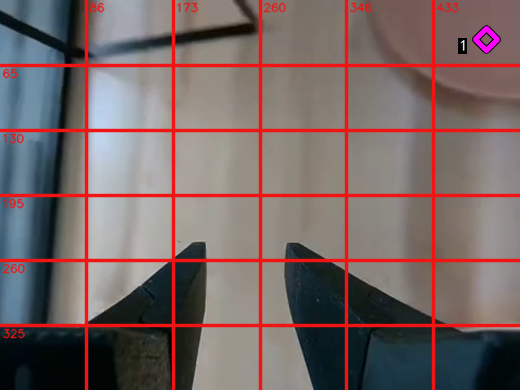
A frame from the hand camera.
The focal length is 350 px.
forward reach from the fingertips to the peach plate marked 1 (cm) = 14.9
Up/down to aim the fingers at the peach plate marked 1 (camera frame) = up
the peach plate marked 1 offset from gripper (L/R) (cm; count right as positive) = +16.3
